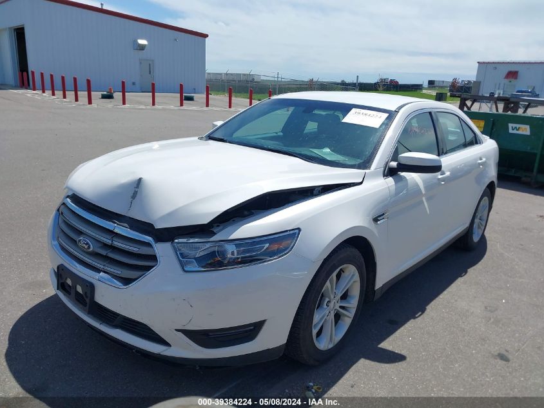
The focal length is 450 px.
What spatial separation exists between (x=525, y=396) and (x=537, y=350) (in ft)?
2.15

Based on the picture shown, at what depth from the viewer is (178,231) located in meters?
2.46

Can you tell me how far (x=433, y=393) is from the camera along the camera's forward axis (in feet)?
9.25

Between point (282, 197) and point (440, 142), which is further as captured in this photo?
point (440, 142)

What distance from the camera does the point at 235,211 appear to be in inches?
103

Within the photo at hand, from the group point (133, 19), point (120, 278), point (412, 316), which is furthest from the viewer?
point (133, 19)

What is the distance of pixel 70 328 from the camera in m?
3.19

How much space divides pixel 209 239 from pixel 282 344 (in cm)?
76

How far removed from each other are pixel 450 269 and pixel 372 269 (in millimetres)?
1917

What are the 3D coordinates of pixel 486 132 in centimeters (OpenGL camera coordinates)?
(445, 148, -939)

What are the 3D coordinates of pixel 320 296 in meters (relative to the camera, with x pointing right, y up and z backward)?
(0.29, -0.56, -2.75)

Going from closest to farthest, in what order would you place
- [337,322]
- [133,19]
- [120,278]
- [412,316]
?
[120,278] < [337,322] < [412,316] < [133,19]

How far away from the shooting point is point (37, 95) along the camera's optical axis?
22555 millimetres

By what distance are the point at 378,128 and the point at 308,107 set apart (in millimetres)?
772

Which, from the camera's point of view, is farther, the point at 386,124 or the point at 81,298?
the point at 386,124

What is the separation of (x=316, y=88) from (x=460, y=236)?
1170 inches

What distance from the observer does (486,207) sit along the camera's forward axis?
543cm

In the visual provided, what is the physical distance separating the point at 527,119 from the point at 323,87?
85.1 feet

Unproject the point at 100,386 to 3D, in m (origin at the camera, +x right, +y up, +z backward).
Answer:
(-1.01, -1.07, -2.66)

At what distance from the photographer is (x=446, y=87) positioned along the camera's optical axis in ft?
212

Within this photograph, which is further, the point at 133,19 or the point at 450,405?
the point at 133,19

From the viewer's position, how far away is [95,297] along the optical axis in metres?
2.55

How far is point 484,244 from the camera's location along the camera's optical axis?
5.58 meters
